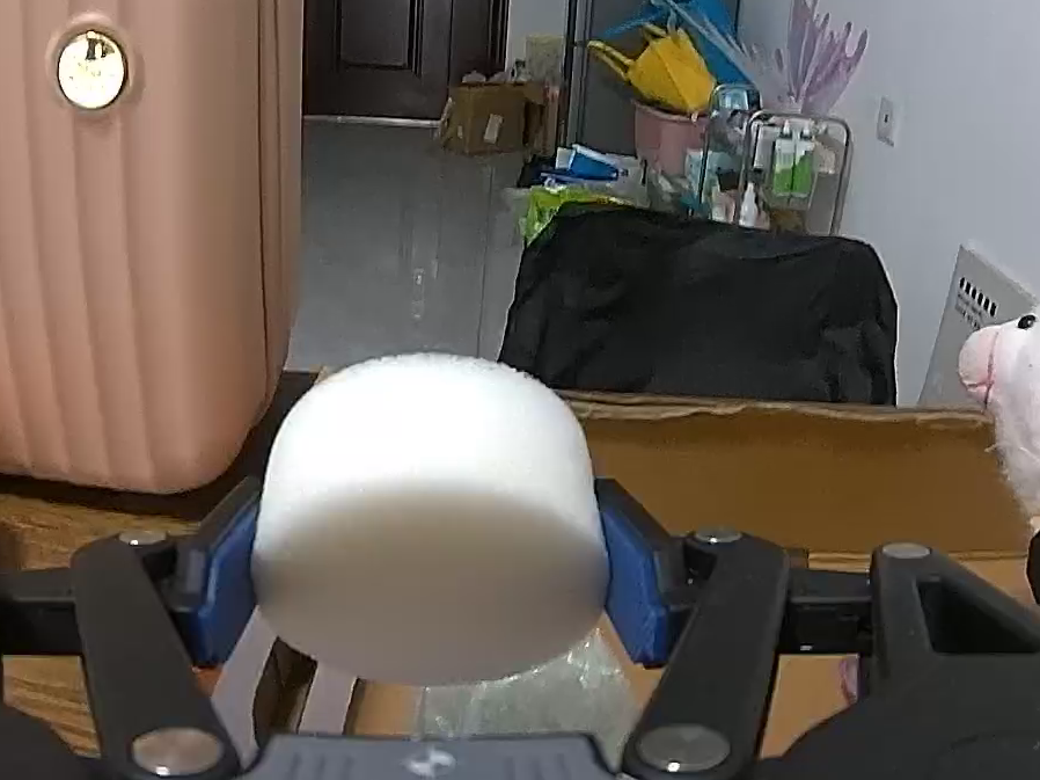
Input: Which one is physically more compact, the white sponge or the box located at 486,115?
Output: white sponge
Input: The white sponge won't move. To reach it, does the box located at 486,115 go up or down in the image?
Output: down
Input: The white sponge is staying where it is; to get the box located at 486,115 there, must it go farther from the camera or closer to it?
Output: closer
